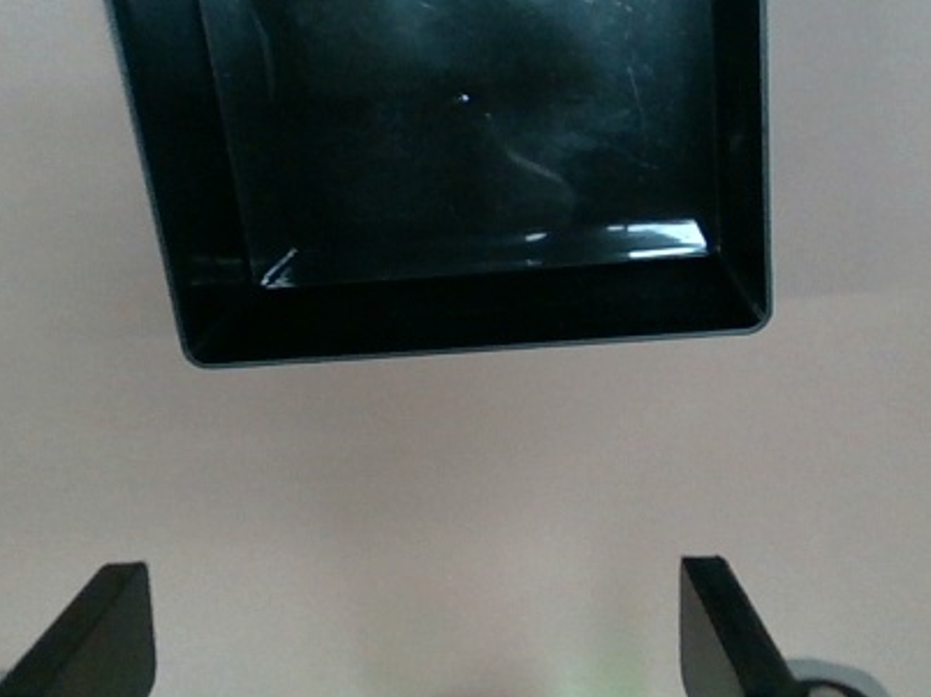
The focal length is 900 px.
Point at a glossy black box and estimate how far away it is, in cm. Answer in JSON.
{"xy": [448, 114], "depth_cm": 54.6}
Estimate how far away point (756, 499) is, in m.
0.609
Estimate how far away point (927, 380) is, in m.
0.570
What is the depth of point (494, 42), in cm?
53.0
